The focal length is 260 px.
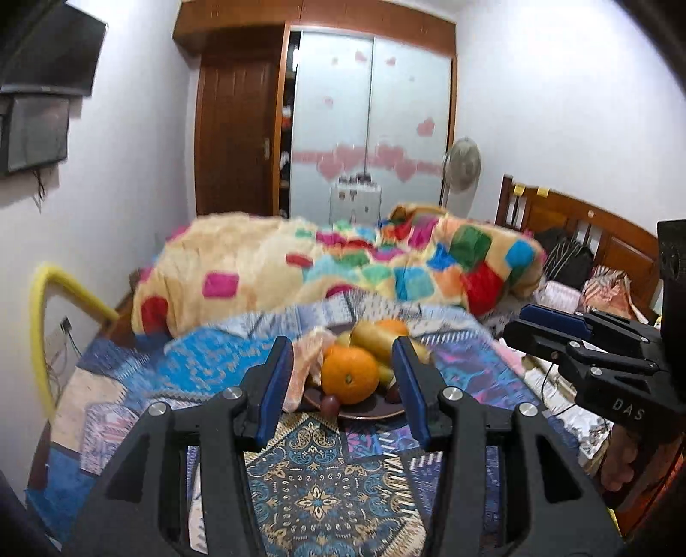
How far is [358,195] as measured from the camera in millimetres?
1775

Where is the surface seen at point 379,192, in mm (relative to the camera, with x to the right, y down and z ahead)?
(250, -592, 1776)

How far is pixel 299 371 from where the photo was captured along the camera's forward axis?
0.938 ft

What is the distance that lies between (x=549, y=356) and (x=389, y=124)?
2.256 metres

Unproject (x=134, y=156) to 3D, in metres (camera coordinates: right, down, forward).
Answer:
(-1.416, -0.814, 1.218)

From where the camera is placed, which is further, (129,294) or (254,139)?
(254,139)

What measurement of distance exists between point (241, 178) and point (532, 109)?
2.582 metres

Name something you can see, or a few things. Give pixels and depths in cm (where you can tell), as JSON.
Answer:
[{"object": "long yellowish fruit", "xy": [372, 339], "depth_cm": 31.3}, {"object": "yellow curved bar", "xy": [41, 309]}, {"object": "wooden headboard", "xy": [600, 232]}, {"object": "pink pomelo segment", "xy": [299, 372]}, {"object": "colourful patchwork quilt", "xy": [343, 266]}, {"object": "dark brown plate", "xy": [365, 414], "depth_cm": 26.4}]

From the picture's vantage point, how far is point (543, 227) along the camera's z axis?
1.211m

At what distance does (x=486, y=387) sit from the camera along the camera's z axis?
31.0 cm

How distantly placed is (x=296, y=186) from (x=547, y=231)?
1.817 m

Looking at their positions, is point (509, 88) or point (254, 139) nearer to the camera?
point (509, 88)

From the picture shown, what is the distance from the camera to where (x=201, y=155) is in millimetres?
2200

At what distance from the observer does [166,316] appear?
22.45 inches

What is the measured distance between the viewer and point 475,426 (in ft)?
0.199

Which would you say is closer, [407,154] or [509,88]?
[509,88]

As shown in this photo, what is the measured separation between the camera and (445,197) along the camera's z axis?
6.476 feet

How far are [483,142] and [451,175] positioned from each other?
46.8 cm
